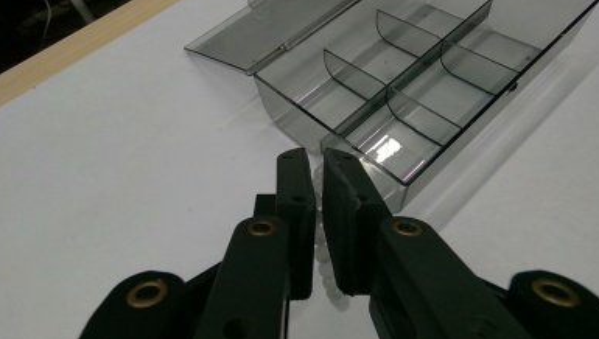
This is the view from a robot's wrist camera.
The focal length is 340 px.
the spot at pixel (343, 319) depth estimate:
17.4 centimeters
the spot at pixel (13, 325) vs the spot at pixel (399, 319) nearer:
the spot at pixel (399, 319)
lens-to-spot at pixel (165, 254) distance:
20.7 centimeters
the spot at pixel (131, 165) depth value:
24.9 centimeters
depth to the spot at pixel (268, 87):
21.0 centimeters
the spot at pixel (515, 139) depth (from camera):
21.5 centimeters
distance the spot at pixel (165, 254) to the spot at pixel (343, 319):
11.4 centimeters
